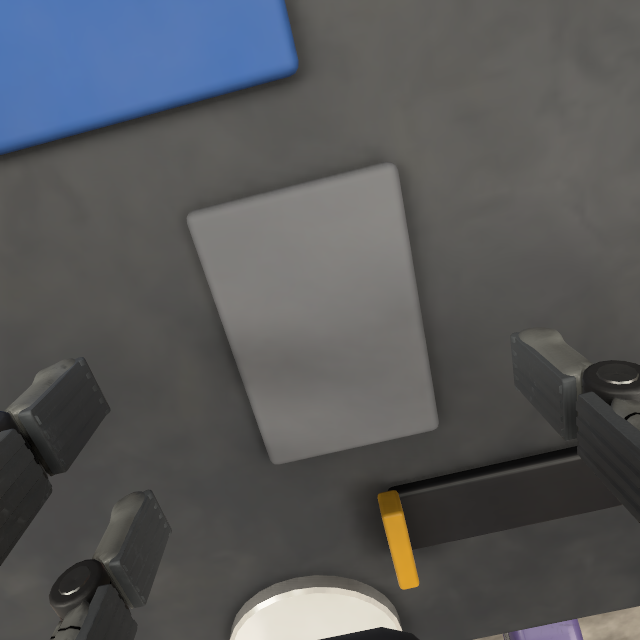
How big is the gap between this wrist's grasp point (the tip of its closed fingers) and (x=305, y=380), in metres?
0.043

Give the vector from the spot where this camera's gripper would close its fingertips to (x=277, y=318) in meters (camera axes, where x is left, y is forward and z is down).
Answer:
(0.016, 0.031, -0.029)

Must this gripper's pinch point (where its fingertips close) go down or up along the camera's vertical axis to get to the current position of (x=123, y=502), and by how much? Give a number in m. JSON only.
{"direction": "down", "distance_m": 0.034}

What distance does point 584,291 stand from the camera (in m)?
0.193

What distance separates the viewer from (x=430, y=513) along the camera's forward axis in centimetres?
22.6

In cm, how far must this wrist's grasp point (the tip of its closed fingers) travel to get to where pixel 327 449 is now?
6.5

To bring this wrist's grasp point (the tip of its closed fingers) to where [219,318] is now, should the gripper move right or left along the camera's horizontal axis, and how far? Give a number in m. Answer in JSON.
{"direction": "left", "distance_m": 0.041}

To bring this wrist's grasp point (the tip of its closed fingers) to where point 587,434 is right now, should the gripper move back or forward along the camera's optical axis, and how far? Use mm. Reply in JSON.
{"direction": "back", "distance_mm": 42}

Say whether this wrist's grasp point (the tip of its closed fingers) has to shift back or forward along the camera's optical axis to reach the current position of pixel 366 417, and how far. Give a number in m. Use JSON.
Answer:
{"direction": "forward", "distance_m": 0.051}

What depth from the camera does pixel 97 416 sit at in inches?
5.46

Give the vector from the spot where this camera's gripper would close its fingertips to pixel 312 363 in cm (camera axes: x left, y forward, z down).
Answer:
(0.2, 3.9, -1.0)

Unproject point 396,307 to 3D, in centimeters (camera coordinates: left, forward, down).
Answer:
(-3.1, 18.3, -0.5)

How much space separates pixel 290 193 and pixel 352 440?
11.1cm

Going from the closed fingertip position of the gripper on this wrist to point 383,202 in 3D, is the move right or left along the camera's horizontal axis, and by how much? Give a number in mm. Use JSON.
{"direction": "right", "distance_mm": 24}

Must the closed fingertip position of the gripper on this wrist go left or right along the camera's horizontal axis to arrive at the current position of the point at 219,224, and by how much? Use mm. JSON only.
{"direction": "left", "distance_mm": 36}

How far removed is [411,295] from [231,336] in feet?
0.242

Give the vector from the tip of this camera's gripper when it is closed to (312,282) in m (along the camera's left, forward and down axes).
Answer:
(0.002, 0.026, -0.043)

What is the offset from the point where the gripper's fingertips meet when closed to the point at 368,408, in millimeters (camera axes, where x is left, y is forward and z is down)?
(-22, 49, 10)

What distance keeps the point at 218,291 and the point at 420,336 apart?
0.273 feet

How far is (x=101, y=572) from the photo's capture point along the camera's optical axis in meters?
0.132
